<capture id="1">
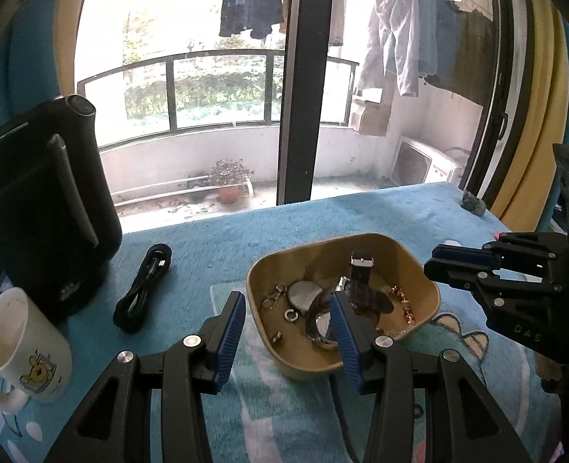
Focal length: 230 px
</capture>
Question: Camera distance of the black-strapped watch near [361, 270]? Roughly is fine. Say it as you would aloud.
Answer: sixteen centimetres

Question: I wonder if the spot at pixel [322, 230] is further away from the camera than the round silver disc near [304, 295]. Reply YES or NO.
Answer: YES

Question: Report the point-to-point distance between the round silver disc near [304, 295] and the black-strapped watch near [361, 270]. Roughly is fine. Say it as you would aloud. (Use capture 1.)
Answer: seven centimetres

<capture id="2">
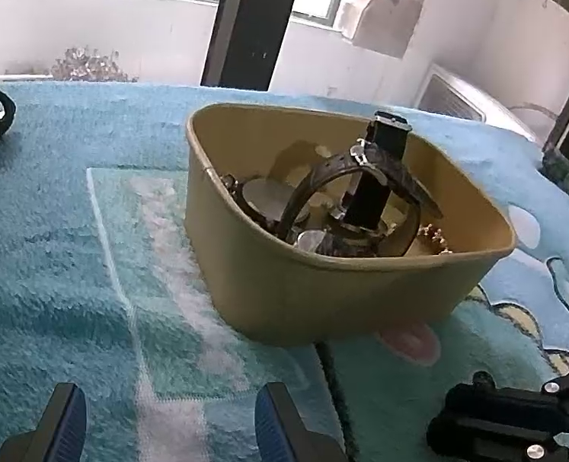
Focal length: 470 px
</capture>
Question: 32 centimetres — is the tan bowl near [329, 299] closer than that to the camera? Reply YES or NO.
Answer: YES

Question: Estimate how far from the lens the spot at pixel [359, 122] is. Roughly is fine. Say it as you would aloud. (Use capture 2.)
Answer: twenty-six centimetres

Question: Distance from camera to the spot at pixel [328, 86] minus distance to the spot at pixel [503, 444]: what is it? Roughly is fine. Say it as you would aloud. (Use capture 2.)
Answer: one hundred ninety-six centimetres

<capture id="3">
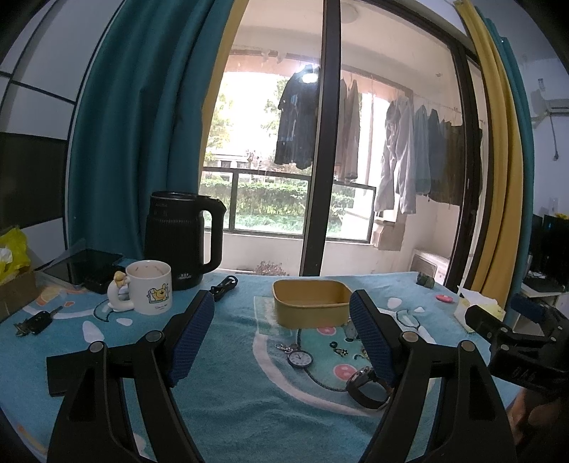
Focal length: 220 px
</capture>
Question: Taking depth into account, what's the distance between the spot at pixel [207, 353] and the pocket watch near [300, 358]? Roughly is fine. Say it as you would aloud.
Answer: fourteen centimetres

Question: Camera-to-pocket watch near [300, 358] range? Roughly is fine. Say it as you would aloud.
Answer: twenty-nine centimetres

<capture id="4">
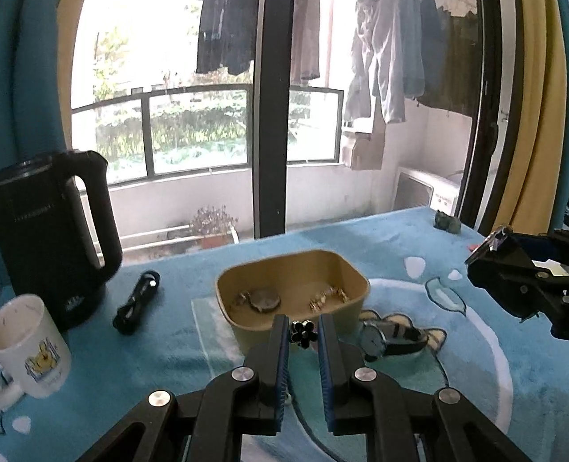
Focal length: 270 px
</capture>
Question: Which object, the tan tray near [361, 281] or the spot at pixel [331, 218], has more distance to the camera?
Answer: the spot at pixel [331, 218]

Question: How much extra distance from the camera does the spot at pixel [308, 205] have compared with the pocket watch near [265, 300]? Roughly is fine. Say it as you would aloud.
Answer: one hundred eighty-three centimetres

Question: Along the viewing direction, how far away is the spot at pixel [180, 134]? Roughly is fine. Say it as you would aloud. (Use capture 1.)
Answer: one hundred forty-five centimetres

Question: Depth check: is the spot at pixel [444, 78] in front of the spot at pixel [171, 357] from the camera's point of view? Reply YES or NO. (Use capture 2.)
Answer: NO

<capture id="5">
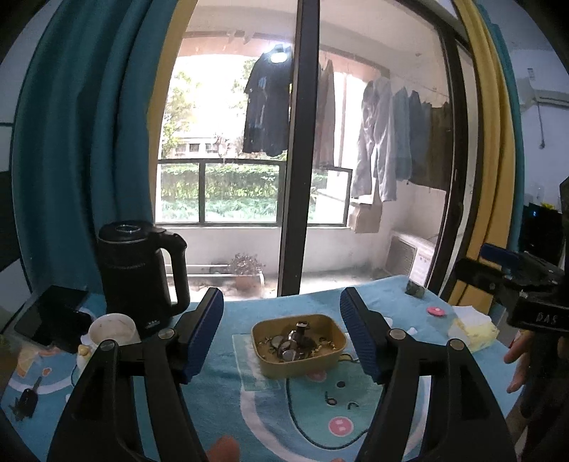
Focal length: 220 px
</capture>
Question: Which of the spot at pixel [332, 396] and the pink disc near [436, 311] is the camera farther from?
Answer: the pink disc near [436, 311]

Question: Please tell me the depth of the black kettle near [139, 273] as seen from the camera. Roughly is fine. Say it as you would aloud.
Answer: thirty-two centimetres

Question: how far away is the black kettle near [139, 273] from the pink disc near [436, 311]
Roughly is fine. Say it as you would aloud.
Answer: sixty-eight centimetres

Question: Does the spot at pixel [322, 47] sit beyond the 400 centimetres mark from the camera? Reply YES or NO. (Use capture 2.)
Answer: NO

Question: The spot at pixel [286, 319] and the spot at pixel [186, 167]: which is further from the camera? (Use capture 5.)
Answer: the spot at pixel [186, 167]

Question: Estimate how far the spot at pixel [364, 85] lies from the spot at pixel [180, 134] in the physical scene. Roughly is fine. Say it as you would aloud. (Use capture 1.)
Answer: one hundred twenty-eight centimetres

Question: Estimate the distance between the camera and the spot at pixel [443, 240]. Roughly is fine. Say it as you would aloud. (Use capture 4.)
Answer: forty-seven centimetres

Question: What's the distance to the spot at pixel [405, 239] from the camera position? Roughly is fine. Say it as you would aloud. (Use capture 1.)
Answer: thirty-one centimetres

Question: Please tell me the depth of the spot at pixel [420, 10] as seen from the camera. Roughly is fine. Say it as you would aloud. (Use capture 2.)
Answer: one hundred ninety-five centimetres

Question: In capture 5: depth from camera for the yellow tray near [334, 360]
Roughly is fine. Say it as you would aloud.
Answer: thirty-two centimetres

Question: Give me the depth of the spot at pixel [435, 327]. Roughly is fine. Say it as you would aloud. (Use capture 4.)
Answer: twenty-eight centimetres

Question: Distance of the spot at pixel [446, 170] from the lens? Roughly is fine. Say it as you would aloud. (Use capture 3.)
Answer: one hundred twelve centimetres

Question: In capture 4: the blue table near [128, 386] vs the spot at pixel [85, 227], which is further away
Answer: the spot at pixel [85, 227]

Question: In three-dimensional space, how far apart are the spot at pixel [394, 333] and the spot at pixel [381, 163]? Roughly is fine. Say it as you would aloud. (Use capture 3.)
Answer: one hundred seventy-five centimetres

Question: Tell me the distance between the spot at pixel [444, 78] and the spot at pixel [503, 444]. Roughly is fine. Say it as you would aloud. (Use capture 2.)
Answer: two hundred twenty-three centimetres

